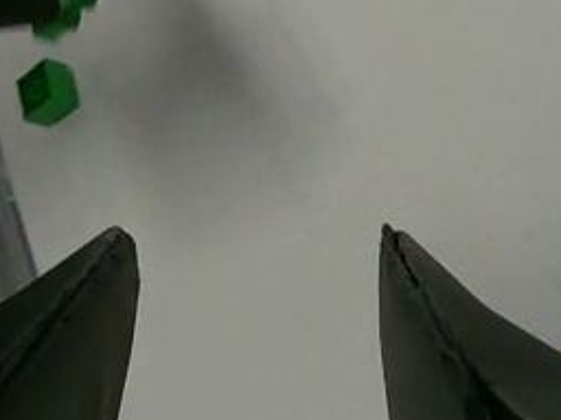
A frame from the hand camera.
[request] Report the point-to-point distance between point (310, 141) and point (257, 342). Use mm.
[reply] About 109 mm
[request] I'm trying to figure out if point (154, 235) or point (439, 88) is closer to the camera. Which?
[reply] Point (439, 88)
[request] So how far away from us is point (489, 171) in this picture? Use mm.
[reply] About 386 mm
